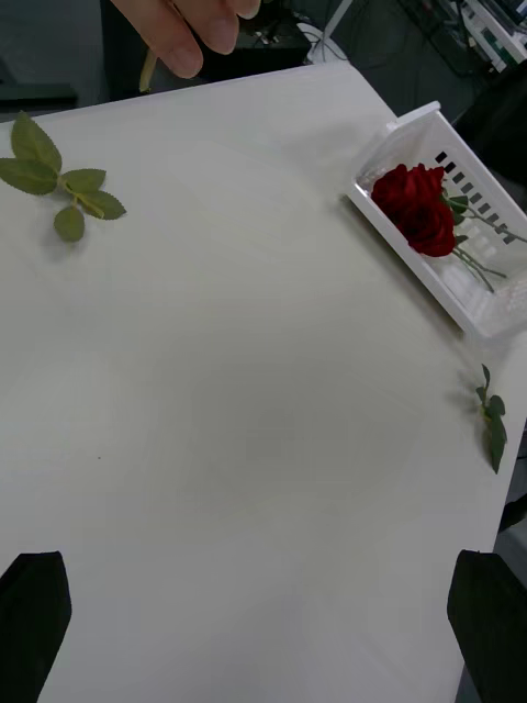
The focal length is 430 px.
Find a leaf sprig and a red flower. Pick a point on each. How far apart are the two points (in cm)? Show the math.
Leaf sprig: at (493, 411), depth: about 65.1 cm
Red flower: at (416, 203), depth: about 66.7 cm
Gap across the image: about 34.0 cm
Depth gap = 66.7 - 65.1 = 1.6 cm
Distance = sqrt(gap across the image^2 + depth gap^2) = sqrt(34.0^2 + 1.6^2) = 34.0 cm
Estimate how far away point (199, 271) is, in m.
0.476
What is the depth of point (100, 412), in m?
0.359
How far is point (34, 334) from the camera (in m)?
0.357
